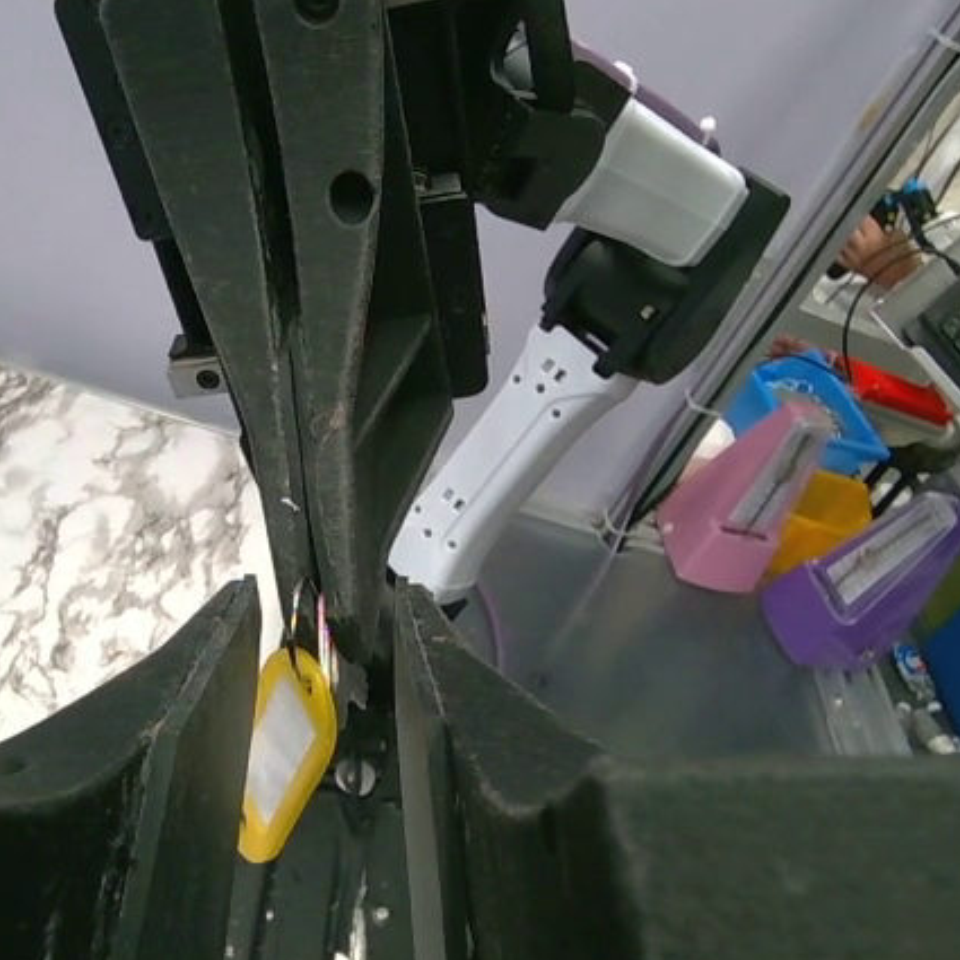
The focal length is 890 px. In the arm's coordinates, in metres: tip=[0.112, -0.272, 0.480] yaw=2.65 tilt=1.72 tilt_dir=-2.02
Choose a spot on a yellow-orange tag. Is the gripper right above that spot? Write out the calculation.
Yellow-orange tag: at (294, 732)
Going straight down, the gripper lands at: (323, 609)
Gap right in the picture ≈ -0.001 m
Gap up in the picture ≈ -0.014 m
Picture right, in the arm's axes = (cos(yaw), sin(yaw)) = (cos(2.65), sin(2.65)) = (-0.882, 0.472)
Picture up, in the arm's axes = (-sin(yaw), cos(yaw)) = (-0.472, -0.882)
Move = gap right × picture right + gap up × picture up = -0.001 × (-0.882, 0.472) + (-0.014) × (-0.472, -0.882) = (0.007, 0.012) m
New position = tip + move = (0.112, -0.272) + (0.007, 0.012) = (0.119, -0.260) m
Length of the move = √(0.007² + 0.012²) = 0.014 m
Lined up (within 0.02 m)? 0.014 < 0.02, so yes
